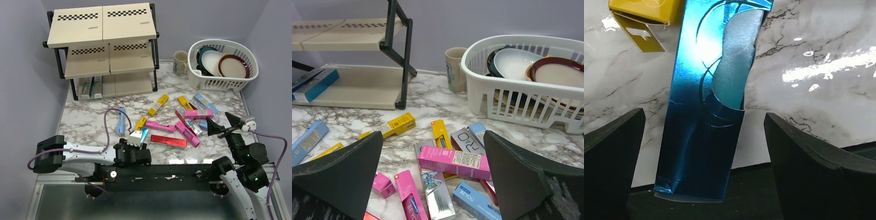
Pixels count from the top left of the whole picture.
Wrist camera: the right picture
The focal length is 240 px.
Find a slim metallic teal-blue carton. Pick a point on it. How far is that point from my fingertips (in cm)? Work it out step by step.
Where the fingertips would meet: pixel (702, 119), depth ≈ 14.9 cm
Slim metallic teal-blue carton: pixel (717, 44), depth ≈ 11.2 cm
Forward = object depth - fingertip depth = 11.2 - 14.9 = -3.7 cm
Right of the fingertips ≈ 0.9 cm
Down from the fingertips ≈ -4.0 cm
Total distance = sqrt(forward^2 + right^2 + down^2) = sqrt((-3.7)^2 + 0.9^2 + (-4.0)^2) = 5.5 cm
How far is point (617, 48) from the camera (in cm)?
16.3
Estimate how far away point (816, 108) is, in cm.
16.6
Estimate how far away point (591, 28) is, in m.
0.16
